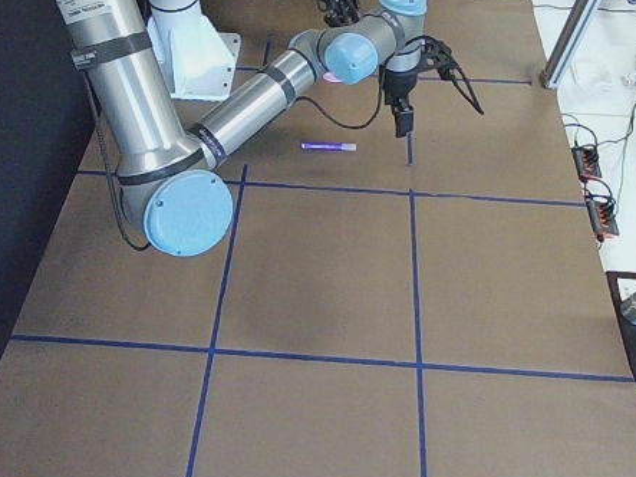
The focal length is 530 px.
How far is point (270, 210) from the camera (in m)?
1.213
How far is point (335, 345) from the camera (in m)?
1.030
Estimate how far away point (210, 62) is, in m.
1.457
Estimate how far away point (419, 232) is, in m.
1.180
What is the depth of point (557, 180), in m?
1.261
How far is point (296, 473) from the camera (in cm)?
90.2
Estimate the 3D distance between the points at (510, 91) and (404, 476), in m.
1.012
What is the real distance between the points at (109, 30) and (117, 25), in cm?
1.1
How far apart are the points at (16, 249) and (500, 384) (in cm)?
108.5
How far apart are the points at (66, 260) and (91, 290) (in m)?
0.097
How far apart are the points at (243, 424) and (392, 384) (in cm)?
28.2
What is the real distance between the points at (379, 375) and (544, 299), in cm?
38.2
